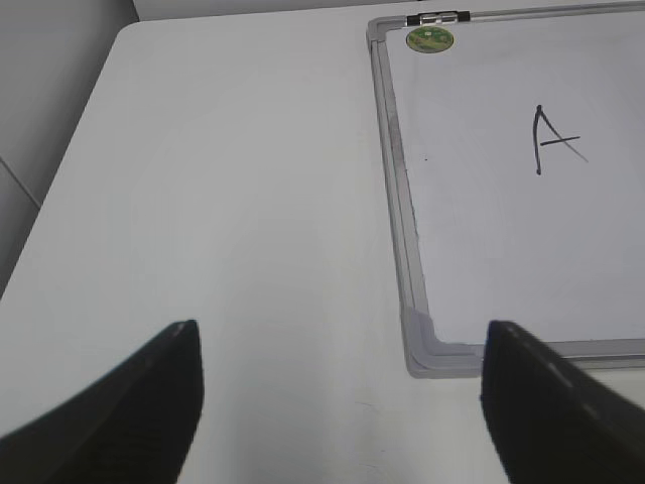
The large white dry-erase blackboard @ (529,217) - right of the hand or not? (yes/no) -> Yes.
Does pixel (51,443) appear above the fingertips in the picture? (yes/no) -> No.
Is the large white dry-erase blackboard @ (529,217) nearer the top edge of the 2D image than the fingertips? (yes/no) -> Yes.
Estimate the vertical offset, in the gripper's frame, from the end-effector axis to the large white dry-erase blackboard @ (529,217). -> Down by 2.7 in.
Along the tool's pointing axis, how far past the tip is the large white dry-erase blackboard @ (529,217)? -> 11.6 in.
